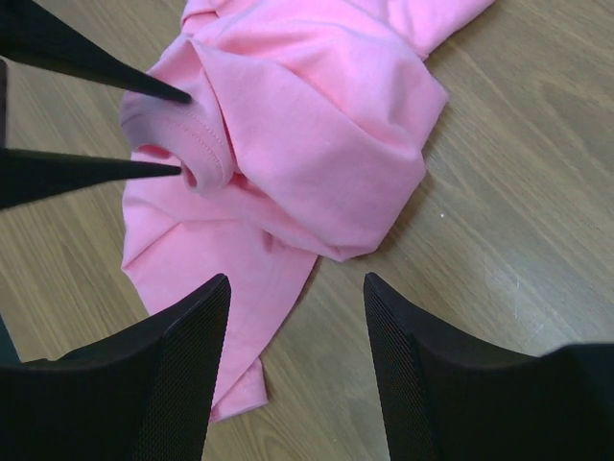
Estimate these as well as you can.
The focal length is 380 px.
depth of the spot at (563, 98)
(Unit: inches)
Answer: 8.4
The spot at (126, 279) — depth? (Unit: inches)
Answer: 12.6
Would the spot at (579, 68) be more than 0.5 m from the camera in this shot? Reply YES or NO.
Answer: NO.
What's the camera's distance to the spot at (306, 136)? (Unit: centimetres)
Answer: 19.6
